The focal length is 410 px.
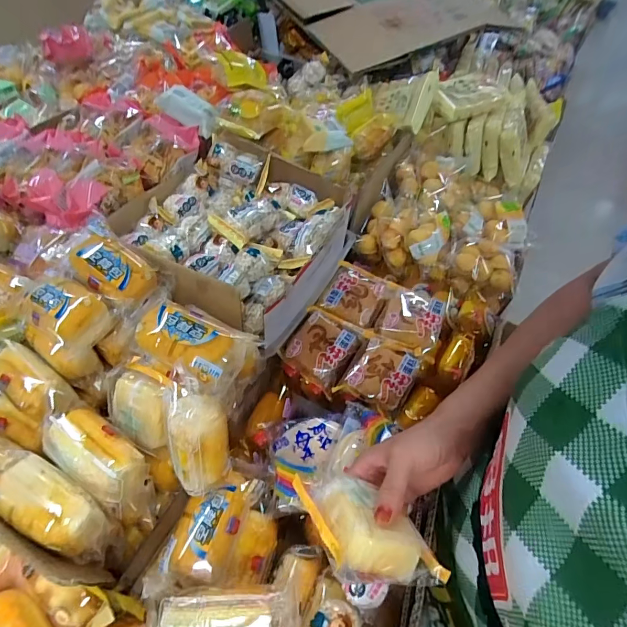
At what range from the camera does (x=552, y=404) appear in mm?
258

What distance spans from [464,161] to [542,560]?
2.388ft

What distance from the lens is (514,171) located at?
81.1 cm

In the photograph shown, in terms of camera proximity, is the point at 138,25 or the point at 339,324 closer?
the point at 339,324

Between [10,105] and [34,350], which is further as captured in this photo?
[10,105]

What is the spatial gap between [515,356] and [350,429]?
20.8 cm

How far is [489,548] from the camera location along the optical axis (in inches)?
11.16

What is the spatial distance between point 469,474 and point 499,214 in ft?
1.802

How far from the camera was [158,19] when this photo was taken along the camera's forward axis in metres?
0.947

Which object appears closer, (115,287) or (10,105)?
(115,287)

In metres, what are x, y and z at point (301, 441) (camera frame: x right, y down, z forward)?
(-0.015, 0.153, 0.492)

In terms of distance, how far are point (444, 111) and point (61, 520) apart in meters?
0.849

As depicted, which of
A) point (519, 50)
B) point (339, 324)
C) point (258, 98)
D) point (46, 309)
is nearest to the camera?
point (46, 309)

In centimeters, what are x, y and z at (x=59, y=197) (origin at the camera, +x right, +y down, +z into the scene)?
(-35.3, -16.2, 57.3)

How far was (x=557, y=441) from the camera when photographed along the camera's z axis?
243 millimetres

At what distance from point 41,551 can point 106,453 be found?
0.292 feet

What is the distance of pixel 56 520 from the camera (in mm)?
350

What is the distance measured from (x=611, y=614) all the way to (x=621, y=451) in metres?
0.075

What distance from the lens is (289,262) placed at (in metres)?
0.599

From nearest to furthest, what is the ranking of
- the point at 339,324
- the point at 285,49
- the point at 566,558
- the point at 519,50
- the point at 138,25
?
the point at 566,558 < the point at 339,324 < the point at 138,25 < the point at 285,49 < the point at 519,50

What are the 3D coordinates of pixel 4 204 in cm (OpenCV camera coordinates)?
(-46.7, -16.6, 62.4)

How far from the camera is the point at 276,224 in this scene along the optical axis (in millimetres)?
637

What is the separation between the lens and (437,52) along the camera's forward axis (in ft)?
3.012
